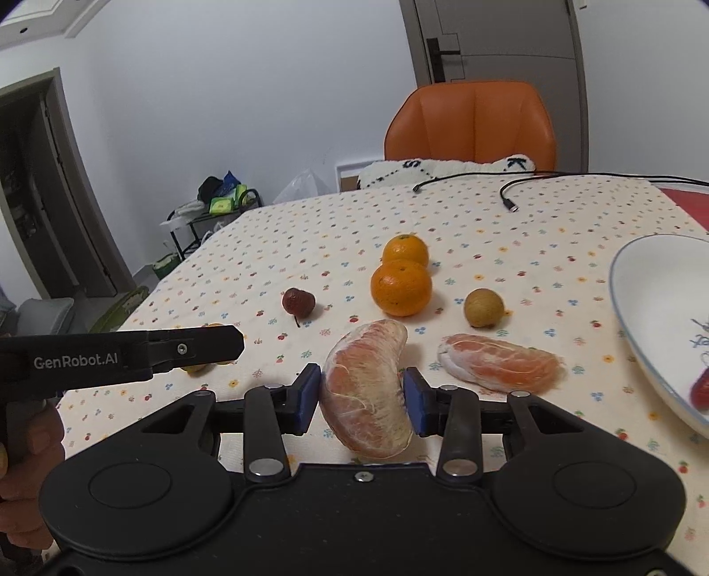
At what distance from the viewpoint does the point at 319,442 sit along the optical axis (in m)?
0.167

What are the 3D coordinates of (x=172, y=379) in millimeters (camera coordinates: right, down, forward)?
(-157, 71, 232)

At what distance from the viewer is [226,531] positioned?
0.127 ft

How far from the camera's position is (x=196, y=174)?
1.861 meters

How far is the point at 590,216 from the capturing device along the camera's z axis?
1.022 feet

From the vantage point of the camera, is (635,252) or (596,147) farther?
(596,147)

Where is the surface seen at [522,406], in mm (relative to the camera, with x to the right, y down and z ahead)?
(44, 32, 81)

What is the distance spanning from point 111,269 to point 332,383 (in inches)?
119.69

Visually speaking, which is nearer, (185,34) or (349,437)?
(349,437)

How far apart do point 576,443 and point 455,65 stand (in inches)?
67.58

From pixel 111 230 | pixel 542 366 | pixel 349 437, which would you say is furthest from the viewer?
pixel 111 230

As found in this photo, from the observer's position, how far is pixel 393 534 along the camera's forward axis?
41mm

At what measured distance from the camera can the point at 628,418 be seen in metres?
0.128

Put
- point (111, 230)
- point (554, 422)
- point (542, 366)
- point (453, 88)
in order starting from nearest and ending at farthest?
point (554, 422), point (542, 366), point (453, 88), point (111, 230)

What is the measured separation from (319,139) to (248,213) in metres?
1.283

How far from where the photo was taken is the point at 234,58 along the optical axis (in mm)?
1400

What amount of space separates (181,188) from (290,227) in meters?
1.979

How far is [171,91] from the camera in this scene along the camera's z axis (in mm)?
1532

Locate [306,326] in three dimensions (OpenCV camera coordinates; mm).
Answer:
(-45, 26, 256)

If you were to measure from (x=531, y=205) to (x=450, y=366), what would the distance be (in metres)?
0.282

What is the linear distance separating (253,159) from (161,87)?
2.853ft

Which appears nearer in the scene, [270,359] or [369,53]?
[270,359]

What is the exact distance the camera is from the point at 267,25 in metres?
1.274
